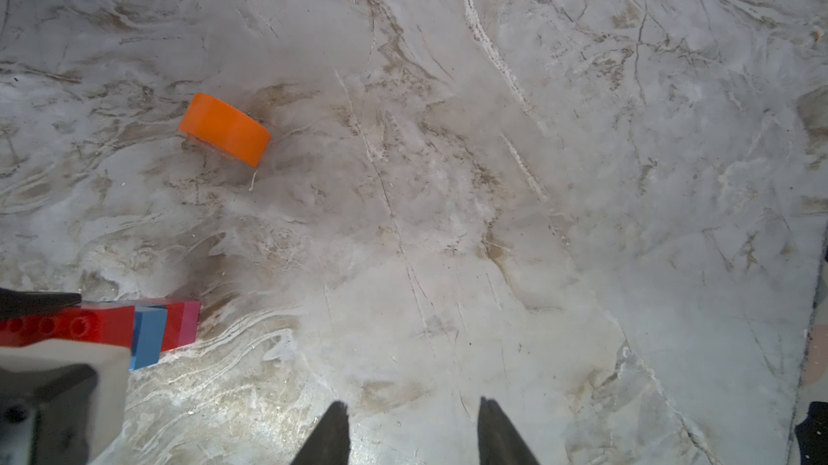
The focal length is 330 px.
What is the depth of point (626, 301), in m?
0.28
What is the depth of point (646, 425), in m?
0.27
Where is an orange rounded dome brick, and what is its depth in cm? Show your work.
Position in the image: (213, 120)
Edge pixels: (217, 147), (236, 109)
Size in the image = √((236 − 217)² + (147 − 109)²) = 42 px
Actual size ≈ 3.1 cm
Distance from the camera = focal length × actual size ÷ size in the image = 330 × 3.1 ÷ 42 = 24.4 cm
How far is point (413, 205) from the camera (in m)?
0.29
